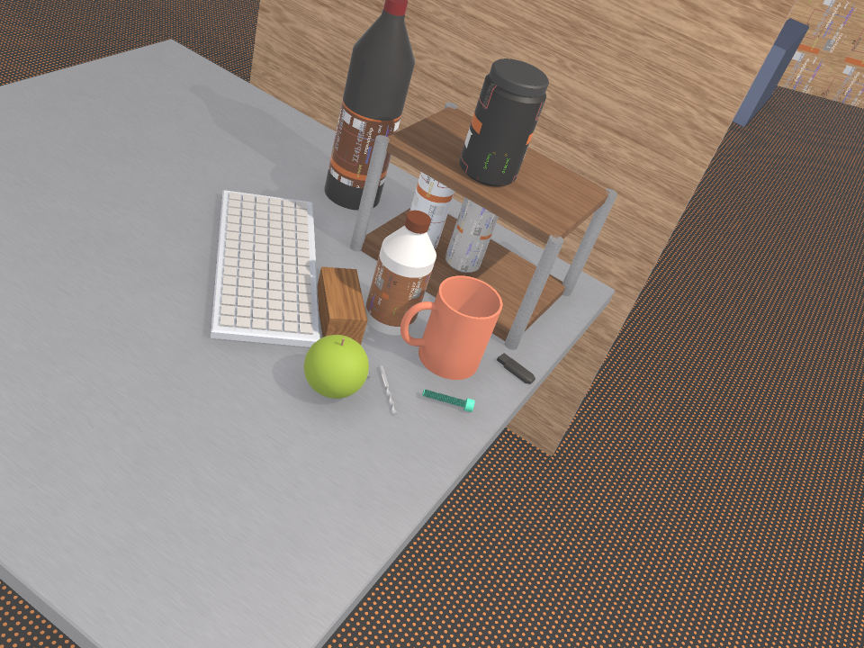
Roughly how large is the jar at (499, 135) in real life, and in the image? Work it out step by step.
True size ≈ 15.3 cm
Endpoints: (485, 183), (523, 62)
Apparent size = √((523 - 485)² + (183 - 62)²) = 127 px
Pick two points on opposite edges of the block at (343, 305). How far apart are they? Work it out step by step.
True size ≈ 5.7 cm
Endpoints: (319, 305), (364, 305)
Apparent size = 364 - 319 = 45 px
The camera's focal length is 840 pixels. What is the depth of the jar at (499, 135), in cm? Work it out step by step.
Distance = focal length × true size / apparent size = 840 × 15.3 / 127 = 101.2 cm
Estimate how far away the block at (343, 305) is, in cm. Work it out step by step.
Distance = focal length × true size / apparent size = 840 × 5.7 / 45 = 106.4 cm
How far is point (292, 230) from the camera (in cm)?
117.9
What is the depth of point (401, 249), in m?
1.018
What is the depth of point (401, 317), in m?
1.074
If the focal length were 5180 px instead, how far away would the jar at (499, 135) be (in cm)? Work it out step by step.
Distance = focal length × true size / apparent size = 5180 × 15.3 / 127 = 624.0 cm
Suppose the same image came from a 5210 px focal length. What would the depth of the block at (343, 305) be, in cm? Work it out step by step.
Distance = focal length × true size / apparent size = 5210 × 5.7 / 45 = 659.9 cm
